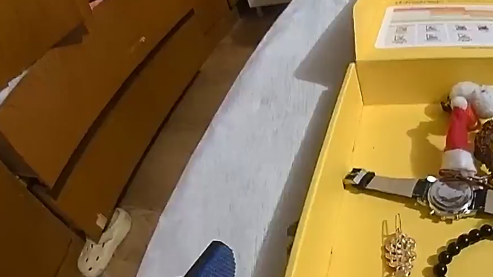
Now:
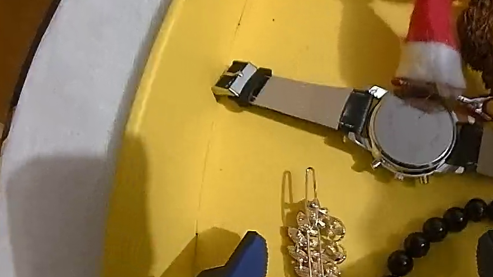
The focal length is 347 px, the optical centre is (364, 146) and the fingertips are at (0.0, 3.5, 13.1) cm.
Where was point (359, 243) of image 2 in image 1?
[423, 251]
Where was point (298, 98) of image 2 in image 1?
[390, 184]
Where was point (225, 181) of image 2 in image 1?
[350, 226]
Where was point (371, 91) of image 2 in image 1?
[428, 179]
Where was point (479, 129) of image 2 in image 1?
[485, 191]
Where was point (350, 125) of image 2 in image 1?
[418, 195]
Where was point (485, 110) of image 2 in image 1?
[488, 182]
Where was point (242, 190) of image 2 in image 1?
[360, 230]
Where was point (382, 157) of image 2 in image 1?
[434, 209]
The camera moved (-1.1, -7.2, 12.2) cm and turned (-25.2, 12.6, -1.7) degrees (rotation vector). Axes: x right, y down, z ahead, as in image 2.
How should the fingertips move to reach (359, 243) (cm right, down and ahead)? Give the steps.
Match in image 1: (423, 251)
Lens distortion: small
Corrected for the turn = (423, 251) rotated by (25.2, -12.6, 1.7) degrees = (343, 95)
Disparity in y = 95 - 243 = -148 px
Pixels from centre = 95 - 146 = -51 px
Depth = (focal length * move down - pixels from centre * move ahead) / disparity = (347 * (-7.2) - (-51) * 12.2) / (-148) = (-2498.4 - (-622.2)) / (-148) = -1876.2 / (-148) = 12.7 cm
Right of the camera ≈ -0.2 cm
Down from the camera ≈ 3.7 cm
Offset = (right, down, depth) - fingertips = (-0.2, 3.7, 12.7) - (0.0, 3.5, 13.1) = (-0.2, 0.2, -0.4) cm
Between the fingers? yes
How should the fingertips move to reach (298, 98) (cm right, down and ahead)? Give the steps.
Match in image 1: (390, 184)
Lens distortion: small
Corrected for the turn = (390, 184) rotated by (25.2, -12.6, 1.7) degrees = (313, 25)
Disparity in y = 25 - 98 = -73 px
Pixels from centre = 25 - 146 = -121 px
Depth = (focal length * move down - pixels from centre * move ahead) / disparity = (347 * (-7.2) - (-121) * 12.2) / (-73) = (-2498.4 - (-1476.2)) / (-73) = -1022.2 / (-73) = 14.0 cm
Right of the camera = (x - centre x) * depth / focal length = (298 - 364) * 14.0 / 347 = -2.7 cm
Down from the camera = (y - centre y) * depth / focal length = (98 - 146) * 14.0 / 347 = -1.9 cm
Offset = (right, down, depth) - fingertips = (-2.7, -1.9, 14.0) - (0.0, 3.5, 13.1) = (-2.7, -5.4, 0.9) cm
Between the fingers? no
